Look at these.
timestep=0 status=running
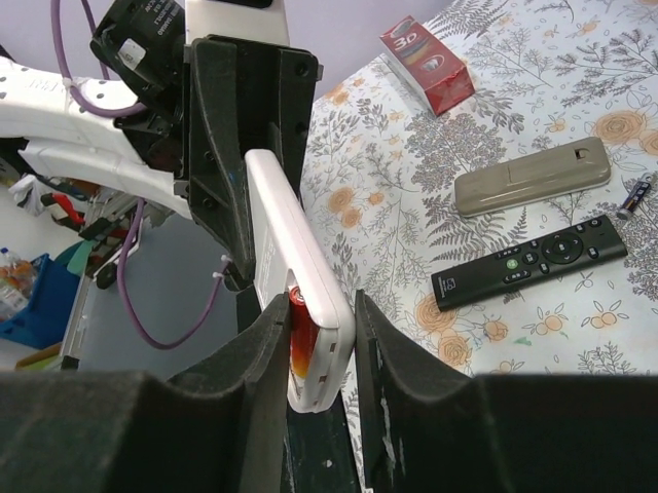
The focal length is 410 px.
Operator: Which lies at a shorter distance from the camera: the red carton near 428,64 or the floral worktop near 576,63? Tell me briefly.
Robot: The nearer one is the floral worktop.
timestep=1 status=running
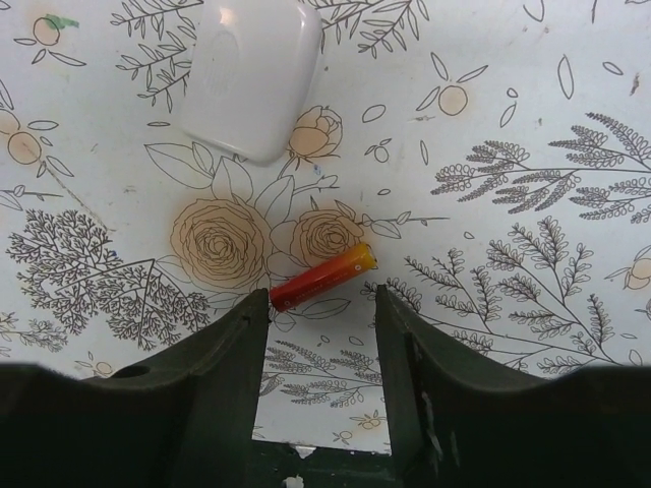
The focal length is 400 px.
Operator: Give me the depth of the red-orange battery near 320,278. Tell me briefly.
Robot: Estimated at 14.9cm.
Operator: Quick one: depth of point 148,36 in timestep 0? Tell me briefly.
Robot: Its depth is about 25.9cm.
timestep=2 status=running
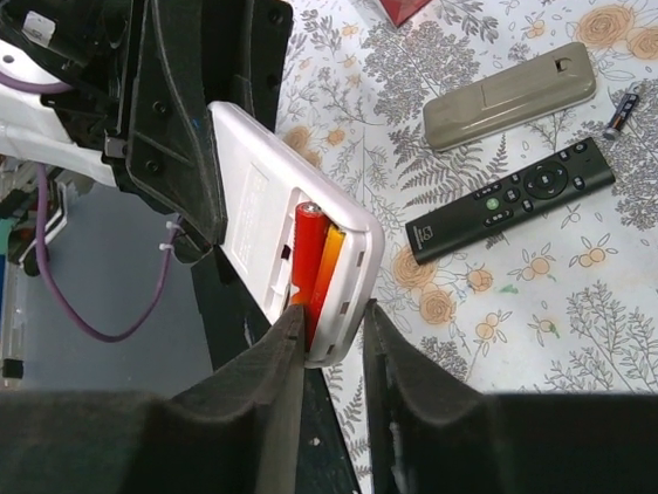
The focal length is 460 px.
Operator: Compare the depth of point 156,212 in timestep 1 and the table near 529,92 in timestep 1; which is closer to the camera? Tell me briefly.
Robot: The table near 529,92 in timestep 1, it seems.
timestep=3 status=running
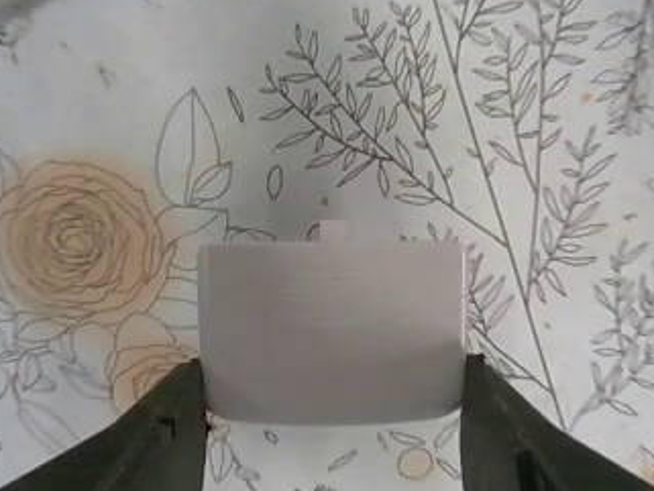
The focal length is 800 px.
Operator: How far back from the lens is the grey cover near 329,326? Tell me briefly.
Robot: Roughly 14.7cm.
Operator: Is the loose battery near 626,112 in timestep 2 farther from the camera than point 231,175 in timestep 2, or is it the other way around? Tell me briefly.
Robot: That would be the loose battery near 626,112 in timestep 2.
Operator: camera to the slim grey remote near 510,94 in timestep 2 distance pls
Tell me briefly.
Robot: About 35.6cm.
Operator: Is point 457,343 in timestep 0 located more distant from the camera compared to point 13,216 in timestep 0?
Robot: no
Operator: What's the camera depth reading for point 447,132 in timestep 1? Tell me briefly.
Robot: Point 447,132 in timestep 1 sits about 13.3cm away.
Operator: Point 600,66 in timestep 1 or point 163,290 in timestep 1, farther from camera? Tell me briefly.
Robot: Point 163,290 in timestep 1.
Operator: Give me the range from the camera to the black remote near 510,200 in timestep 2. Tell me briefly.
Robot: Looks like 33.5cm.
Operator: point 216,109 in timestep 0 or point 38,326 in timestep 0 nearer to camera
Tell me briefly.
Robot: Closer: point 216,109 in timestep 0
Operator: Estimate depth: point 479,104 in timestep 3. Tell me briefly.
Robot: Looks like 17.5cm.
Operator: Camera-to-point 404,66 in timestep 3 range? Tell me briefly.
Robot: The depth is 17.3cm.
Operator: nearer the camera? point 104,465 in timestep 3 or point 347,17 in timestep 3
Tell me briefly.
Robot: Point 104,465 in timestep 3, by the look of it.
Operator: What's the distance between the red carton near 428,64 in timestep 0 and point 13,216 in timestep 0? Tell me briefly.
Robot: 252.8cm
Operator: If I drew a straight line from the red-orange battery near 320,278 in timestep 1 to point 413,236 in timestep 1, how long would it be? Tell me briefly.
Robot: My estimate is 3.8cm.
